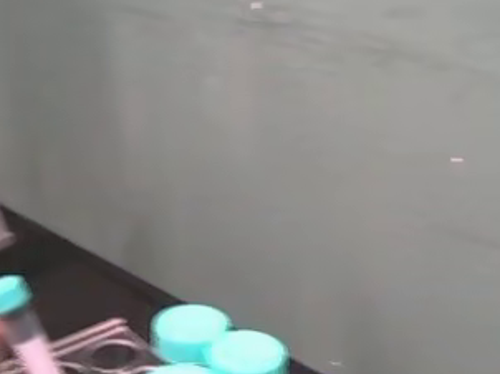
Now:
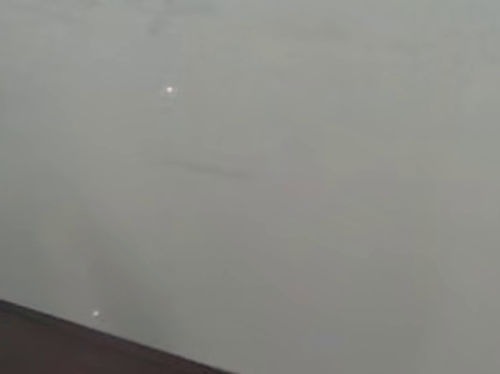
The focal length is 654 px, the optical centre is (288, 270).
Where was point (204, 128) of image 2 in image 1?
[490, 202]
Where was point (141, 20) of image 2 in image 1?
[441, 91]
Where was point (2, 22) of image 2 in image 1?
[302, 85]
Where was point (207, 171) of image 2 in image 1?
[485, 245]
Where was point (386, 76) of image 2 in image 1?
out of view
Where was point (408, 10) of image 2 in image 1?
out of view
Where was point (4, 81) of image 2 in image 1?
[294, 138]
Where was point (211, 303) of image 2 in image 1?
out of view
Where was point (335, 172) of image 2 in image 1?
out of view
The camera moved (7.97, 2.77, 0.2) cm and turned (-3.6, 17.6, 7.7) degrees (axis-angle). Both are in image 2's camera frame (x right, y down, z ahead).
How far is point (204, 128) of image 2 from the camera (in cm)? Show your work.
Match in image 1: (490, 202)
Lens distortion: small
With the camera's turn undone = (490, 202) rotated by (3.6, -17.6, -7.7) degrees = (271, 151)
Shift in x = 271 - 204 = 67 px
Pixels from centre = 271 - 288 = -17 px
Depth = (focal length · move right - pixels from centre · move ahead) / shift = (654 · 7.97 - (-17) · 0.2) / 67 = (5212.38 - (-3.4)) / 67 = 5215.78 / 67 = 77.8 cm
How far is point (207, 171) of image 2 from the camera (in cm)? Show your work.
Match in image 1: (485, 245)
Lens distortion: small
With the camera's turn undone = (485, 245) rotated by (3.6, -17.6, -7.7) degrees = (272, 193)
Shift in x = 272 - 207 = 65 px
Pixels from centre = 272 - 288 = -16 px
Depth = (focal length · move right - pixels from centre · move ahead) / shift = (654 · 7.97 - (-16) · 0.2) / 65 = (5212.38 - (-3.2)) / 65 = 5215.58 / 65 = 80.2 cm
